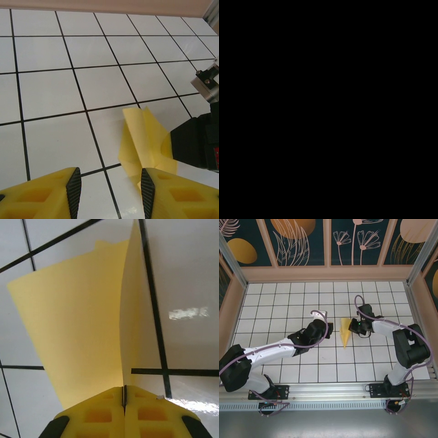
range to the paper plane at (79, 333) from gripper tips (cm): 6.3
